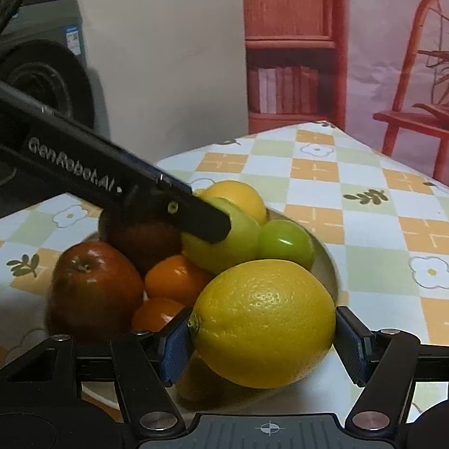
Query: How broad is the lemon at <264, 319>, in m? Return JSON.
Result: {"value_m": 0.050}
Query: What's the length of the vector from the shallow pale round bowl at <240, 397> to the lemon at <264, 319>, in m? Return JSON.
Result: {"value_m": 0.077}
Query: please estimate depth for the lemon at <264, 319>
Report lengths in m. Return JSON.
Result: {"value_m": 0.115}
